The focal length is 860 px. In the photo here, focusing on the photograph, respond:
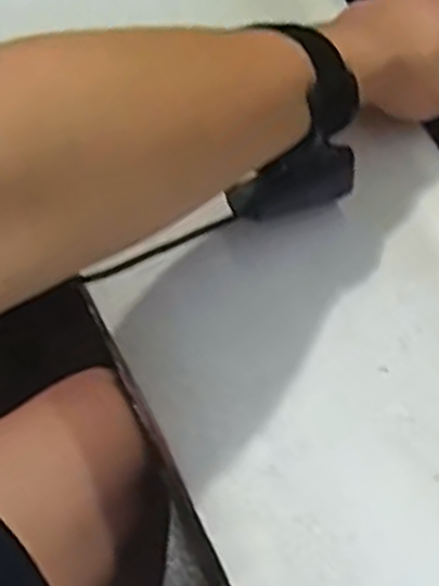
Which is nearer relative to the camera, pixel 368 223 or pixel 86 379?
pixel 368 223

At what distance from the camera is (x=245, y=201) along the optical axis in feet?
1.555

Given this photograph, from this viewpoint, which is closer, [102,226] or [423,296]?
[102,226]

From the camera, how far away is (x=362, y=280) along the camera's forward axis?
50.3cm

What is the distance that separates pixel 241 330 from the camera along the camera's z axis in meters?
0.497

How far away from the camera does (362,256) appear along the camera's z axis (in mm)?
508

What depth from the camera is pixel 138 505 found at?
705mm

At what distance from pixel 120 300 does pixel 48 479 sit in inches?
8.45

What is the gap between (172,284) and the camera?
19.82 inches

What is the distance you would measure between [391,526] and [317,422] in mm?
68

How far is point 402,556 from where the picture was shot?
1.459 feet

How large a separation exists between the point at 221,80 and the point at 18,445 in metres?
0.390

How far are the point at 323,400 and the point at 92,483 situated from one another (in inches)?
9.97

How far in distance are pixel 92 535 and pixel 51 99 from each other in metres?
0.434

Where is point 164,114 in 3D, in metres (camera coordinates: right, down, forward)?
(-0.022, -0.071, 0.347)

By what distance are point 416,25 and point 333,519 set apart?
0.906ft

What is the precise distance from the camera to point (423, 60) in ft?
1.555

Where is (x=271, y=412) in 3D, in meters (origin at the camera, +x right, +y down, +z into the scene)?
(0.029, 0.067, 0.474)

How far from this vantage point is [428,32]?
47.8 cm

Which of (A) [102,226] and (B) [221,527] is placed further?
(B) [221,527]

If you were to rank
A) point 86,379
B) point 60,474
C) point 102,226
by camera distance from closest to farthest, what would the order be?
point 102,226
point 60,474
point 86,379

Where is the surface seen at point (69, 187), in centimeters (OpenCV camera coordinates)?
(-5.5, -3.9, 32.0)

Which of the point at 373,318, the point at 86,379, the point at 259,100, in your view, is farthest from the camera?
the point at 86,379
